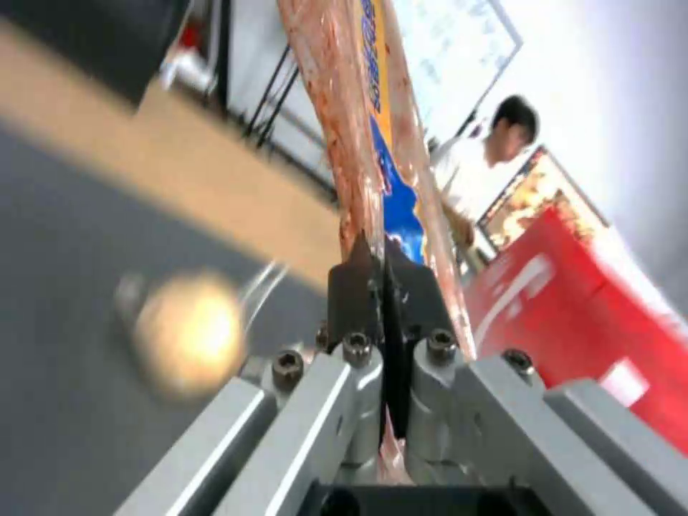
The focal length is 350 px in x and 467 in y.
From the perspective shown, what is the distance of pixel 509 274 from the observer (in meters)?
0.401

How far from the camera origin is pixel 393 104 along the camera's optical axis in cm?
16.1

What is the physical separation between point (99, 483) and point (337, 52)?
8.61 inches

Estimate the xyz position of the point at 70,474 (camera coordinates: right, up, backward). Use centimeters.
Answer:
(-15.1, -9.0, -19.2)

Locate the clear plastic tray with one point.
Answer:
(368,137)

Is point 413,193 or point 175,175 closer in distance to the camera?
point 413,193

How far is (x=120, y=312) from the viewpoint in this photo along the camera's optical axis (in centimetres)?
26.2

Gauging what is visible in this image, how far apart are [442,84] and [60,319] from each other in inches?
130.09

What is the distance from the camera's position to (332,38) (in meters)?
0.146

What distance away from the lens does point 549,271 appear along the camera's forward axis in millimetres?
352

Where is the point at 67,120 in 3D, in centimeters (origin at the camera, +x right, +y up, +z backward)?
(-26.2, 9.8, -33.0)

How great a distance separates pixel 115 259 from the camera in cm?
28.3

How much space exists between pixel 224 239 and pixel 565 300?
357 millimetres

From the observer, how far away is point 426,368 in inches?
3.78

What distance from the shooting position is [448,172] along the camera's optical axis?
200.1 cm

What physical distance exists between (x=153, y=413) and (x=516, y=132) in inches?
80.87

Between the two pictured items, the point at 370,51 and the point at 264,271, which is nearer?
the point at 370,51

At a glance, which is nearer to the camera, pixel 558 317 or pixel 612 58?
pixel 558 317
